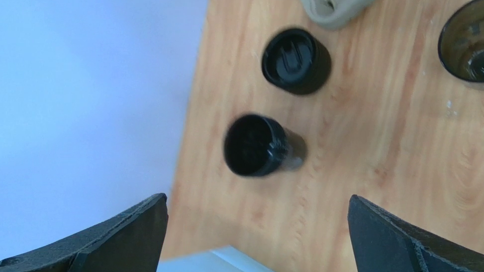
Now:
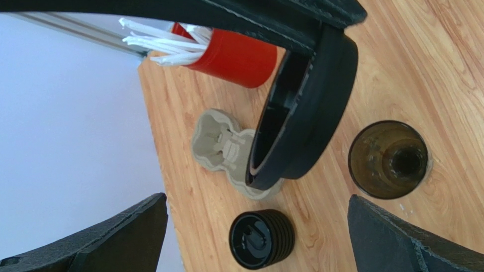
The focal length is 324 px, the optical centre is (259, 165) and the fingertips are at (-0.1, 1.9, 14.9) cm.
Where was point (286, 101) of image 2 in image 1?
out of view
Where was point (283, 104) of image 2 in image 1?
out of view
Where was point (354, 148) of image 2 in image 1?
[453, 20]
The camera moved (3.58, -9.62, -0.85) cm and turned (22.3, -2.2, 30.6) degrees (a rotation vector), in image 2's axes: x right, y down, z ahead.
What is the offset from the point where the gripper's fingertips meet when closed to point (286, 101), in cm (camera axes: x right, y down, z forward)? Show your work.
In image 1: out of view, so can't triangulate
Estimated depth: about 17.1 cm
Right of the camera = (x - centre x) * depth / focal length = (286 - 259) * 17.1 / 324 = 1.4 cm
Down from the camera = (y - centre y) * depth / focal length = (101 - 165) * 17.1 / 324 = -3.4 cm
Offset = (right, down, depth) - fingertips = (1.4, -3.4, 17.1) - (-0.1, 1.9, 14.9) = (1.5, -5.3, 2.2) cm
Between the fingers? no
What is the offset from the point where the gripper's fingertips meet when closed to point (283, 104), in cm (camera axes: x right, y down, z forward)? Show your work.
In image 1: out of view, so can't triangulate
Estimated depth: about 17.2 cm
Right of the camera = (x - centre x) * depth / focal length = (283 - 259) * 17.2 / 324 = 1.3 cm
Down from the camera = (y - centre y) * depth / focal length = (104 - 165) * 17.2 / 324 = -3.2 cm
Offset = (right, down, depth) - fingertips = (1.3, -3.2, 17.2) - (-0.1, 1.9, 14.9) = (1.4, -5.1, 2.3) cm
Between the fingers? no
